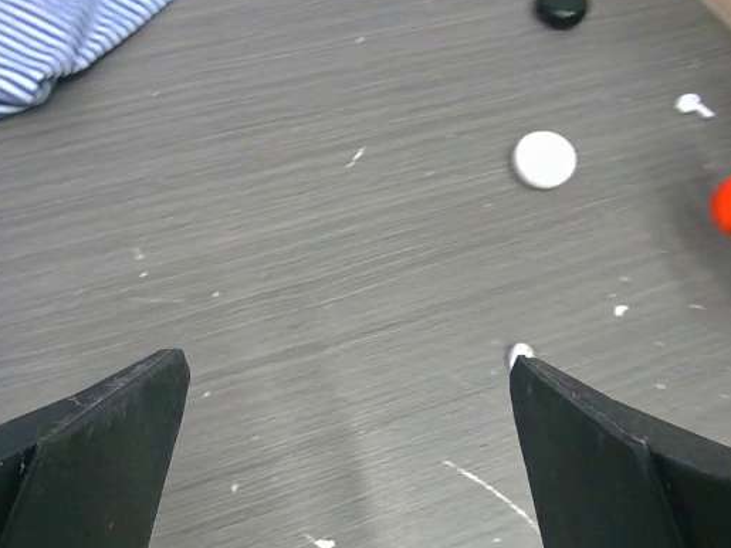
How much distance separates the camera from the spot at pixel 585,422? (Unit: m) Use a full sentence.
The distance from the camera to the spot at pixel 585,422 is 0.102m.
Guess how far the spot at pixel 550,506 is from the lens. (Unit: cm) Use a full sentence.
From where the picture was taken, the spot at pixel 550,506 is about 11.8cm away.
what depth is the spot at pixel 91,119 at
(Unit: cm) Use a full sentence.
In camera coordinates, the spot at pixel 91,119 has a depth of 44.7cm.
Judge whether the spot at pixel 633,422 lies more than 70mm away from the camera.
Yes.
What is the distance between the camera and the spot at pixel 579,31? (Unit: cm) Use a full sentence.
The camera sees the spot at pixel 579,31 at a depth of 53.3cm.
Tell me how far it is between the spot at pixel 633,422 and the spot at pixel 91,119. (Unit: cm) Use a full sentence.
The Euclidean distance from the spot at pixel 633,422 to the spot at pixel 91,119 measures 46.6cm.
